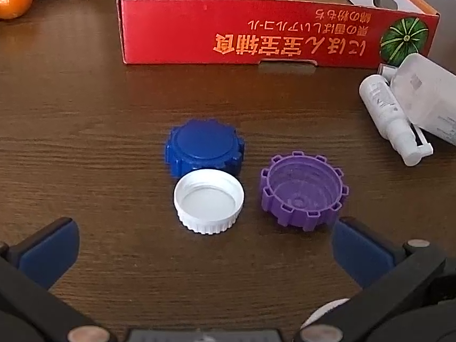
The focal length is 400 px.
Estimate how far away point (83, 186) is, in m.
0.25
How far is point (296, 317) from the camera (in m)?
0.18
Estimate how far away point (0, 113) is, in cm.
31.3
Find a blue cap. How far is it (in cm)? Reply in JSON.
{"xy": [201, 144], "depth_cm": 26.7}
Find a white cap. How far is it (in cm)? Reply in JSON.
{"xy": [207, 196], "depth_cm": 23.3}
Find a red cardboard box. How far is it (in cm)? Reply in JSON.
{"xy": [186, 4], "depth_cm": 34.1}
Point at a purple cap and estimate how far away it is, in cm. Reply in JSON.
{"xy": [304, 192], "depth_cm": 23.4}
